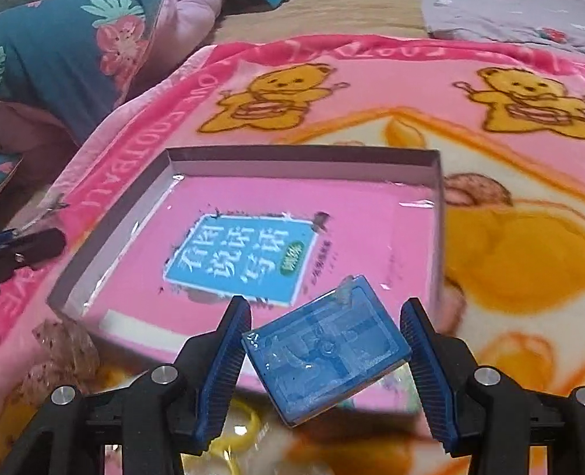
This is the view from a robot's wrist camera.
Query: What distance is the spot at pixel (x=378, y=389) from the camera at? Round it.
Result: 20 centimeters
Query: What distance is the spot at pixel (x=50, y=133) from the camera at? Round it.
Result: 53 centimeters
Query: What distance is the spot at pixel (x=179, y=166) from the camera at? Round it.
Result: 40 centimeters
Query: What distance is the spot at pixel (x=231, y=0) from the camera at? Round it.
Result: 108 centimeters
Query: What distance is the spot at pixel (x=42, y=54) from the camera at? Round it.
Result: 41 centimeters
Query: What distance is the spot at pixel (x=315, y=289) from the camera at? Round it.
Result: 26 centimeters
